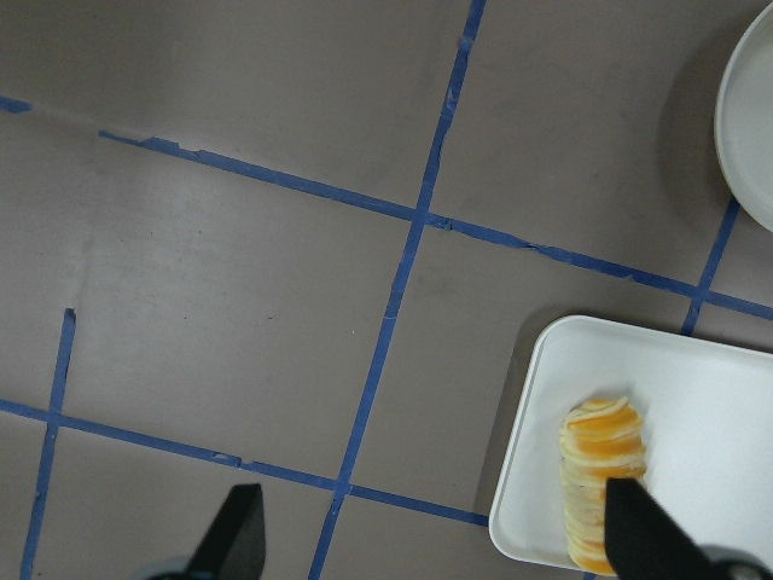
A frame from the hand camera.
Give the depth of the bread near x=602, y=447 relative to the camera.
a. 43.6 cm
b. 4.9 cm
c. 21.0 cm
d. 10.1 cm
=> a
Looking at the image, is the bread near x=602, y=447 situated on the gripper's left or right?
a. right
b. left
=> a
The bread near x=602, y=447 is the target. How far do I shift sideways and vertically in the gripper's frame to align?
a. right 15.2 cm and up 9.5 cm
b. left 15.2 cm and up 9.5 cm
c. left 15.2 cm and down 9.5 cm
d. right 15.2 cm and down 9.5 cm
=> d
